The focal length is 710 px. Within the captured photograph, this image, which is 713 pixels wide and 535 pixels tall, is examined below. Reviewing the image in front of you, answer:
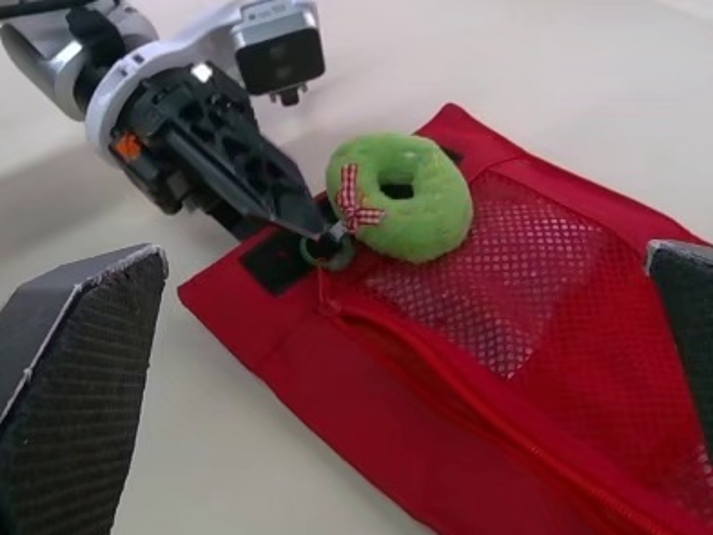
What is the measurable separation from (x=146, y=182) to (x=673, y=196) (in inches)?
9.61

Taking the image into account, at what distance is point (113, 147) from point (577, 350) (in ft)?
0.678

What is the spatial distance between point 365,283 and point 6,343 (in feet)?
0.766

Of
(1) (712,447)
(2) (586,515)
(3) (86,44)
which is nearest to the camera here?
(1) (712,447)

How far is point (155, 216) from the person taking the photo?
13.45 inches

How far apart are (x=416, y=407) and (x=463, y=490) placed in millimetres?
34

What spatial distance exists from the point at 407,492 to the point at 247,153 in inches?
5.65

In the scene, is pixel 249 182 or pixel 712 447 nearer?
pixel 712 447

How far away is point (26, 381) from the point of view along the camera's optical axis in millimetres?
63

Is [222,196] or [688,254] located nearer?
[688,254]

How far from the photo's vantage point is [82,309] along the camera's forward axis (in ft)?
0.242

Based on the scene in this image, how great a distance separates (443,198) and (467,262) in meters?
0.029

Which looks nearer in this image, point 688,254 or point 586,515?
point 688,254

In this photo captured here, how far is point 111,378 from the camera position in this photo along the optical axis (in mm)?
80

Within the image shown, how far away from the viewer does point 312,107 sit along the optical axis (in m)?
0.404

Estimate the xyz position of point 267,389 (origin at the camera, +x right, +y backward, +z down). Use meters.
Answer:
(-0.034, -0.270, 0.045)

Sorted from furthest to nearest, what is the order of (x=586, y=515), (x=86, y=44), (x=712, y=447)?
1. (x=86, y=44)
2. (x=586, y=515)
3. (x=712, y=447)

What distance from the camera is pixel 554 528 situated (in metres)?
0.223

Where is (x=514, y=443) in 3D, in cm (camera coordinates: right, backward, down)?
(5.2, -24.1, 5.8)

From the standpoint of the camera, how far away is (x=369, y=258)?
307mm

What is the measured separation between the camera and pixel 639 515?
21.7 centimetres

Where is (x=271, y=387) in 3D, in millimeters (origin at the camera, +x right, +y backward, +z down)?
(-33, -268, 45)

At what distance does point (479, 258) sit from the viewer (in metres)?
0.301
